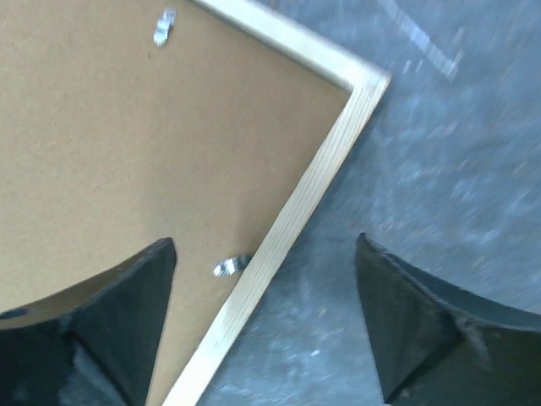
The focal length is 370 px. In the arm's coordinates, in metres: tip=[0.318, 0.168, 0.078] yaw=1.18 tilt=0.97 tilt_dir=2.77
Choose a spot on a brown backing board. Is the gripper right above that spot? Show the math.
Brown backing board: pixel (101, 143)
Going straight down, the gripper lands at: (269, 242)
Offset right in the picture ≈ -0.099 m
Offset up in the picture ≈ 0.059 m
Picture right, in the arm's axes = (cos(yaw), sin(yaw)) = (cos(1.18), sin(1.18)) = (0.381, 0.925)
Picture up, in the arm's axes = (-sin(yaw), cos(yaw)) = (-0.925, 0.381)
Move = offset right × picture right + offset up × picture up = -0.099 × (0.381, 0.925) + 0.059 × (-0.925, 0.381) = (-0.092, -0.069) m
Target = tip + move = (0.318, 0.168) + (-0.092, -0.069) = (0.226, 0.099) m
Length of the move = √((-0.092)² + (-0.069)²) = 0.115 m
Lined up (within 0.02 m)? 0.115 ≥ 0.02, so no
